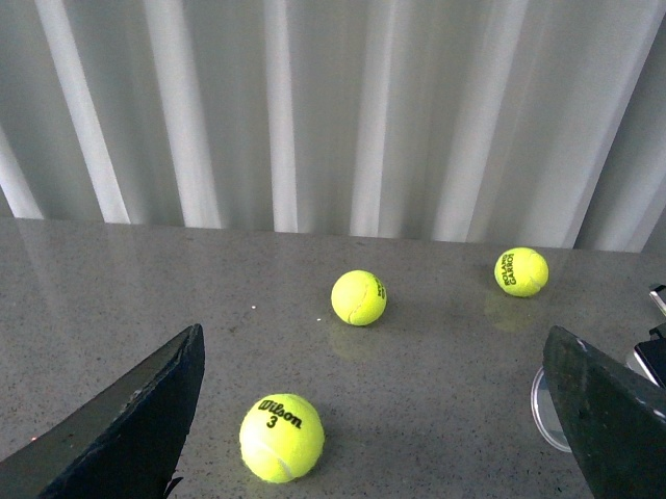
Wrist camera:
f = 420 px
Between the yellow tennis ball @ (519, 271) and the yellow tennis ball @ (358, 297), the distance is 9 inches.
